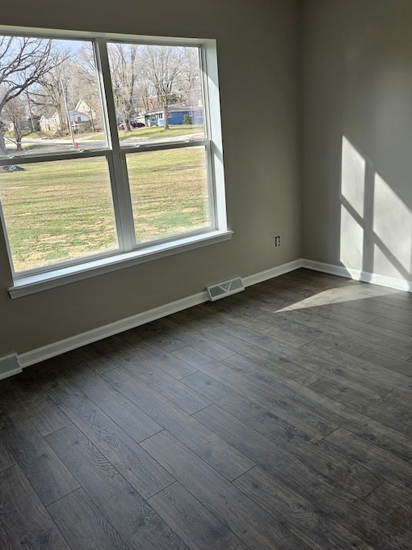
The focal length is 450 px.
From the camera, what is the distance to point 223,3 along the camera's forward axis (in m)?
3.62

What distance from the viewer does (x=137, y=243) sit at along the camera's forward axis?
145 inches

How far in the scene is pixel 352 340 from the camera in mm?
3159

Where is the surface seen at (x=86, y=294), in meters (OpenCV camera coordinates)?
(-0.89, 0.14, 3.33)

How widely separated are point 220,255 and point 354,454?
2.34m

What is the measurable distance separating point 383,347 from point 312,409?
0.90m

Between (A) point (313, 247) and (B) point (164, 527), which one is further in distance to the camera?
(A) point (313, 247)

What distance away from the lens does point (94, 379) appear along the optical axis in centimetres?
289

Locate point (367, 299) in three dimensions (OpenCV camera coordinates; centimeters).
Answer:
(139, 21, 385)

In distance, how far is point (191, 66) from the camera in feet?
12.2

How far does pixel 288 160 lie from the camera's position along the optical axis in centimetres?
447

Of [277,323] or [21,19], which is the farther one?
[277,323]

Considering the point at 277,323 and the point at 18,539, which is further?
the point at 277,323

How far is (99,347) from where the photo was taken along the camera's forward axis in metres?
3.32

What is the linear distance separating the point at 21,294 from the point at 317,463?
2.13 meters

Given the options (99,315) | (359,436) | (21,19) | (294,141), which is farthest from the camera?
(294,141)

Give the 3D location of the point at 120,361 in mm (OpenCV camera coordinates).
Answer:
(-588, 599, 3088)

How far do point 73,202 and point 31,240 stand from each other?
409 mm

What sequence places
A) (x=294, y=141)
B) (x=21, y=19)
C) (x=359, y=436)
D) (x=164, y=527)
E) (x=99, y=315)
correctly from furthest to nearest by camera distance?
(x=294, y=141), (x=99, y=315), (x=21, y=19), (x=359, y=436), (x=164, y=527)

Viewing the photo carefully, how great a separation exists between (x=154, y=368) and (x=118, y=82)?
2.11m

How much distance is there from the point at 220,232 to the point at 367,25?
2.12m

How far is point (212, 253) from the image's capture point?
13.2 ft

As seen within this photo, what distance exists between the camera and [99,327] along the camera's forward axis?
345cm
